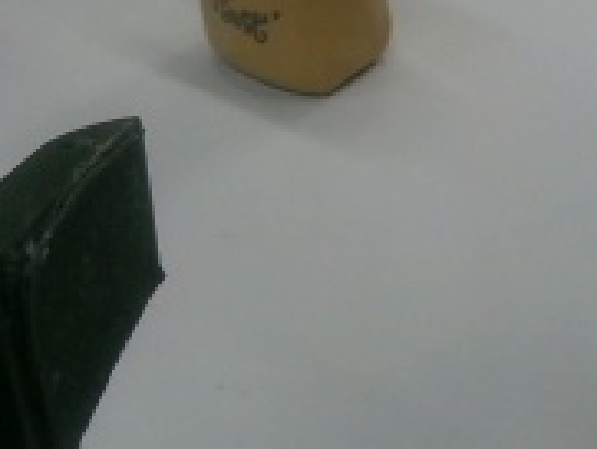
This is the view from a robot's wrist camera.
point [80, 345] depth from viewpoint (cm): 8.7
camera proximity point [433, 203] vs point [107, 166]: point [107, 166]
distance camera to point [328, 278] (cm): 23.1
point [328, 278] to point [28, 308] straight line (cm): 16.0
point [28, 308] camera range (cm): 7.5
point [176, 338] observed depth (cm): 21.9
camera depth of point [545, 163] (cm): 26.6
